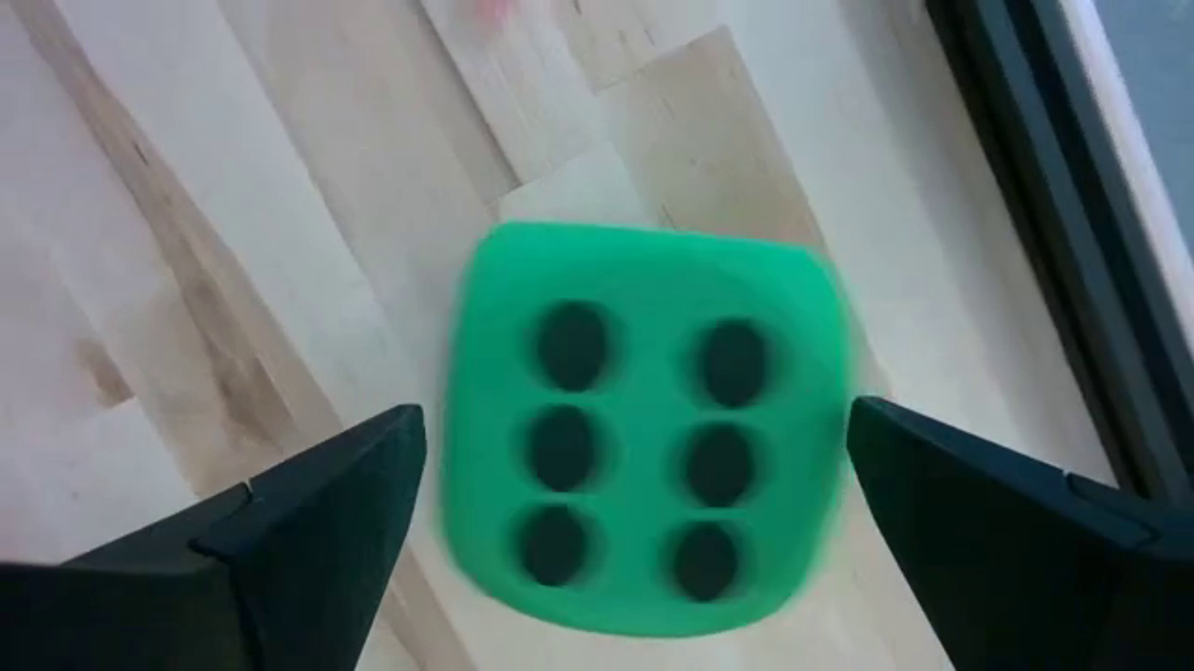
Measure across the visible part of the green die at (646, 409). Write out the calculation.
True size: about 7.7 cm
Edges: (624, 632), (664, 233)
Size in pixels = sqrt((664 - 624)^2 + (632 - 233)^2) = 401 px
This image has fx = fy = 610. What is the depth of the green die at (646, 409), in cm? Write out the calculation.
Depth = focal length * true size / size in pixels = 610 * 7.7 / 401 = 11.7 cm
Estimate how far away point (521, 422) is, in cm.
11.2
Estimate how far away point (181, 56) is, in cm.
18.2
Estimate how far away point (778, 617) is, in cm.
20.0
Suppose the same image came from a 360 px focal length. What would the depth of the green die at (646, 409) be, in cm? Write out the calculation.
Depth = focal length * true size / size in pixels = 360 * 7.7 / 401 = 6.9 cm
